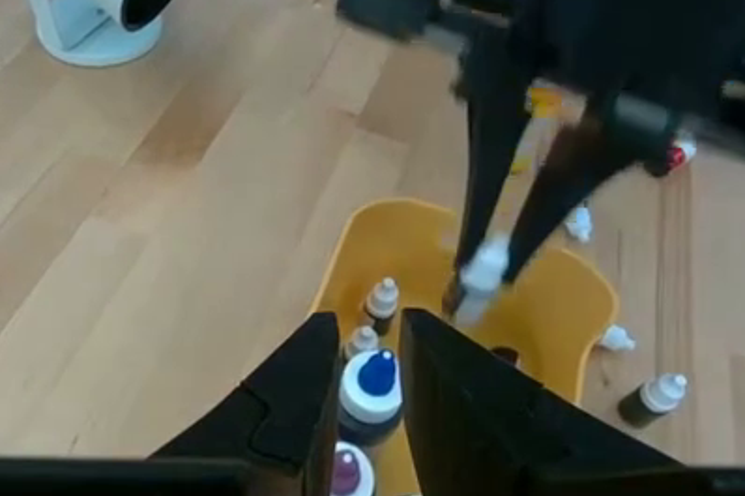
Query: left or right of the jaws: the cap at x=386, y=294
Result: right
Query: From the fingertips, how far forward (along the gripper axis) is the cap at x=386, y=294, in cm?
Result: 21.5 cm
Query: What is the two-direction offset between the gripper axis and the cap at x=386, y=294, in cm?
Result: right by 3.9 cm, then down by 9.3 cm
